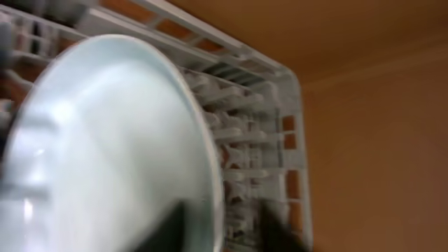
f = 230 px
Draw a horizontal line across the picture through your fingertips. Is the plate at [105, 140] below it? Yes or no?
No
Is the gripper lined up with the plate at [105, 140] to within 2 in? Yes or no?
No
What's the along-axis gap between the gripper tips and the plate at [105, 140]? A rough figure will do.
3 in
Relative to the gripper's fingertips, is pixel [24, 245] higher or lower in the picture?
Lower
